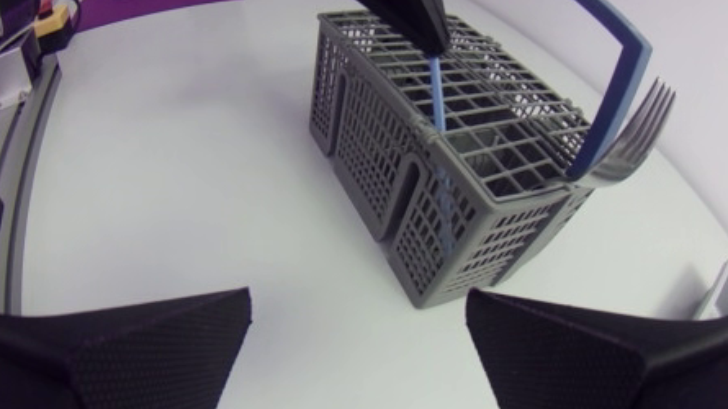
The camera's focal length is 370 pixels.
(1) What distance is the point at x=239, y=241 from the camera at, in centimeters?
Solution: approx. 26.4 cm
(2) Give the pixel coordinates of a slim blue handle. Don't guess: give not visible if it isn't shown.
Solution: x=439, y=90
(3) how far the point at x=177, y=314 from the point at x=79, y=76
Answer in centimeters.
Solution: approx. 49.9 cm
